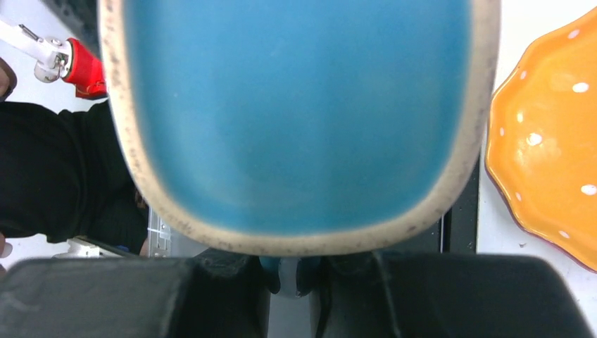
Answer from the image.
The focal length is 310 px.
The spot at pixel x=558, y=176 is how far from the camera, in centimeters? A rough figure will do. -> 23
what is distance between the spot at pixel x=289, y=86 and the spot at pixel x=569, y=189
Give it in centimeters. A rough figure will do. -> 27
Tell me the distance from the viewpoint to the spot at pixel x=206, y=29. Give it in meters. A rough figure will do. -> 0.05
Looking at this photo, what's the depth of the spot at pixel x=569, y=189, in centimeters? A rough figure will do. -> 23
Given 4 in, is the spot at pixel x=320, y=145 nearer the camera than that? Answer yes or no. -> yes
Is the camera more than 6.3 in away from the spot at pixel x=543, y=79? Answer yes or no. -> yes
